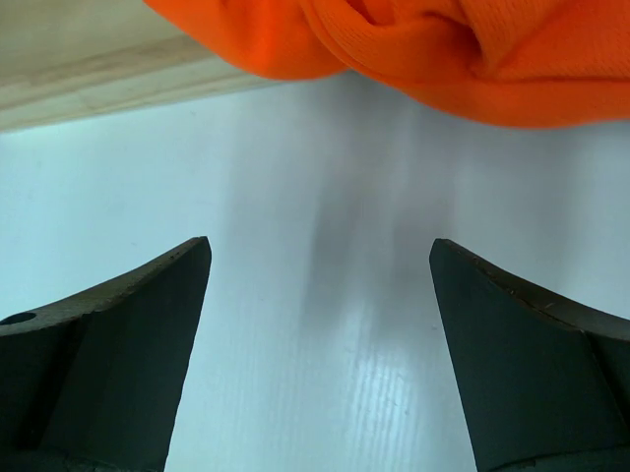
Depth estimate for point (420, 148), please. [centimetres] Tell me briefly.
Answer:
Approximately 26.5 cm.
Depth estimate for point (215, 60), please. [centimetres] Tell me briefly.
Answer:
Approximately 27.2 cm.
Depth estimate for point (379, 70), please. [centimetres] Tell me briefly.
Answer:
Approximately 11.9 cm.
